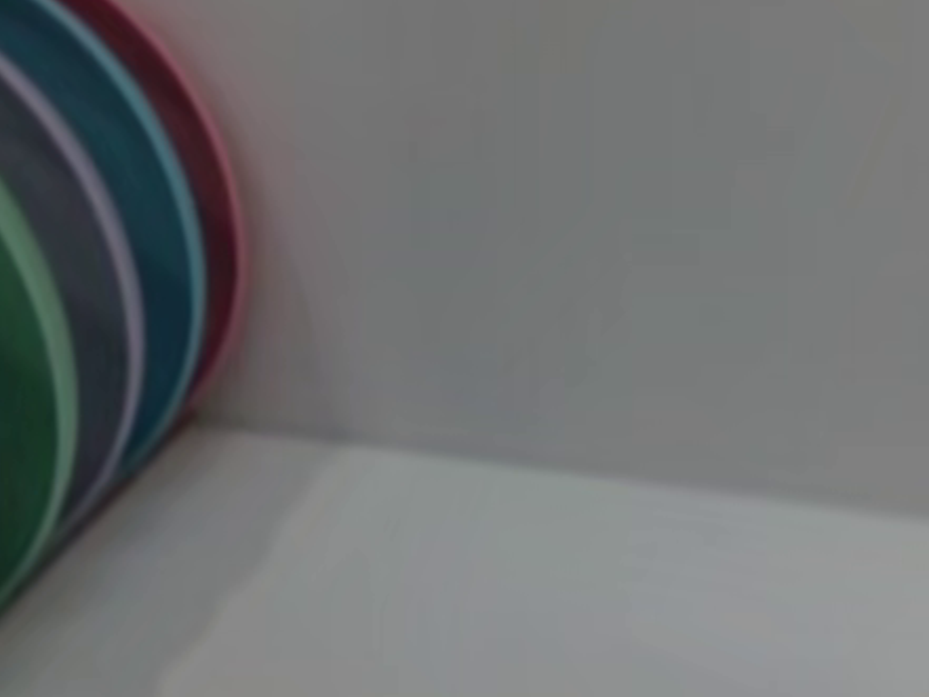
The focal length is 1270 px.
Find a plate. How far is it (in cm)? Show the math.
Pixel: (7, 118)
Edges: (11, 64), (119, 464)
Apparent span = √((119 − 11)² + (464 − 64)²) = 414 px
Physical span ≈ 12.7 cm
Distance = focal length × physical span / apparent span = 1270 × 12.7 / 414 = 39.0 cm
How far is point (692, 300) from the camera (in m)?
0.412
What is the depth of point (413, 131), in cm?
41.4
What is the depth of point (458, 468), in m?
0.460
